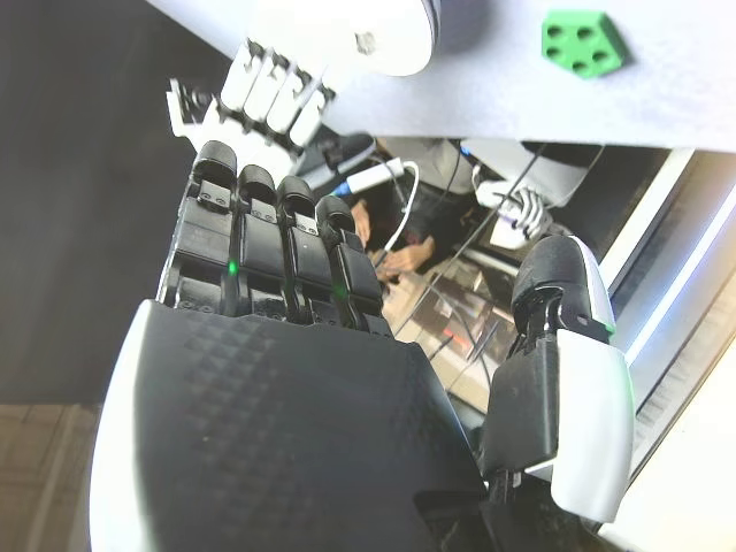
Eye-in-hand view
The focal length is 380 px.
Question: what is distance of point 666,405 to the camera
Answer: 41.9 cm.

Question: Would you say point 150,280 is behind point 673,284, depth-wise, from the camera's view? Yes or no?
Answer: Yes.

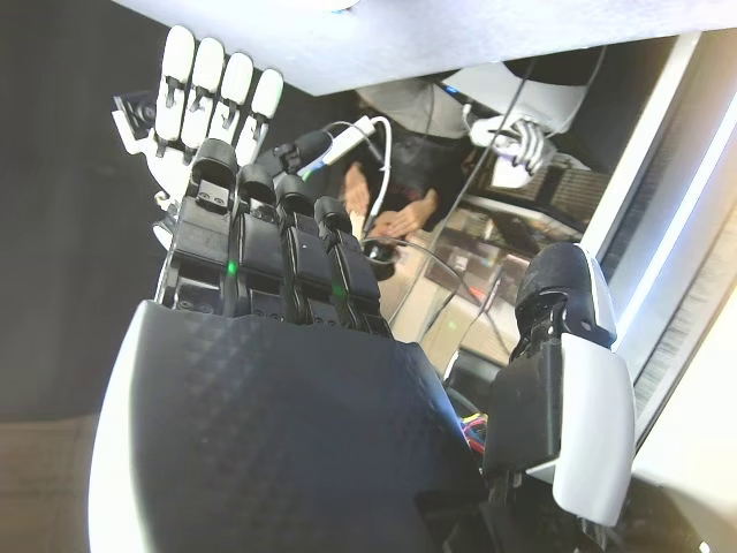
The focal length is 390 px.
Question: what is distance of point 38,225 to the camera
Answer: 79.0 cm.

